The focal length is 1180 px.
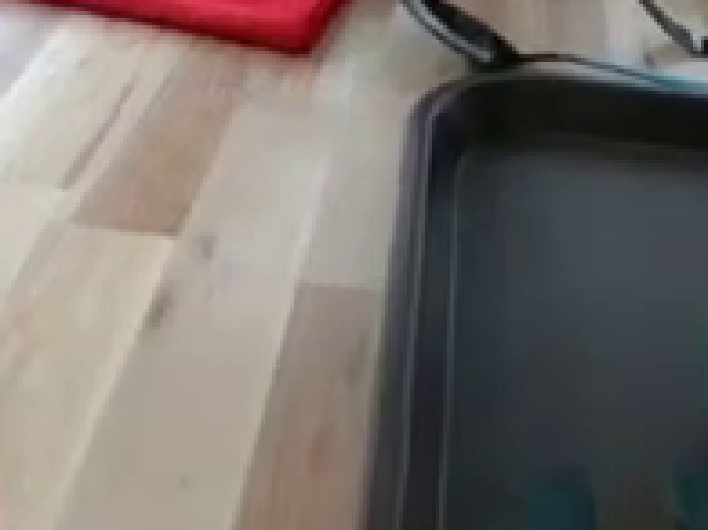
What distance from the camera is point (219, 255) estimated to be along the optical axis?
0.42 meters

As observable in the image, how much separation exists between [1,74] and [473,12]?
23.9 centimetres

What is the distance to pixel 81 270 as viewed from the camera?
16.17 inches

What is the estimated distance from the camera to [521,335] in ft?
1.28

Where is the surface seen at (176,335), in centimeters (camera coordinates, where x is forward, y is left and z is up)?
(38.3, 5.4, -2.3)

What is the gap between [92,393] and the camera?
1.178ft

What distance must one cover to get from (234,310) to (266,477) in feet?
0.26

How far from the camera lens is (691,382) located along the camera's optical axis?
37.4cm

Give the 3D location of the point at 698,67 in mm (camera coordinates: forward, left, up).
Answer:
(593, -178, 102)

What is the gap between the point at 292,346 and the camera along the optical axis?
1.255ft

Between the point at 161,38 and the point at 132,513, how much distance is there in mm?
304

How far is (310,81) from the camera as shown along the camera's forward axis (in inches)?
21.47

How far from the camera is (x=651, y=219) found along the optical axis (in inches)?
18.20

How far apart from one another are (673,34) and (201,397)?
37.8 cm

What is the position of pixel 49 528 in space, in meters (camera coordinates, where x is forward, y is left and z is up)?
(0.314, 0.077, -0.068)

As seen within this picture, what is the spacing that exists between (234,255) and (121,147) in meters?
0.09

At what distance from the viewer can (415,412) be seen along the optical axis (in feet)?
1.11
